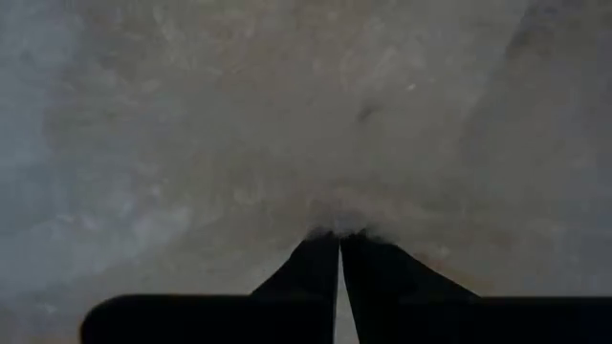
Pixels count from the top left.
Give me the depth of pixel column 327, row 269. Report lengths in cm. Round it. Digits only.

7

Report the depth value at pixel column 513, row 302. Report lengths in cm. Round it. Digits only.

3

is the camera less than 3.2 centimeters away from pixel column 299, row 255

No

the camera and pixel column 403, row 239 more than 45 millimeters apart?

Yes

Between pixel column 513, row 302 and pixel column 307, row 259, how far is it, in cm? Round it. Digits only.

4

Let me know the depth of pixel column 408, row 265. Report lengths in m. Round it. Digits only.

0.07

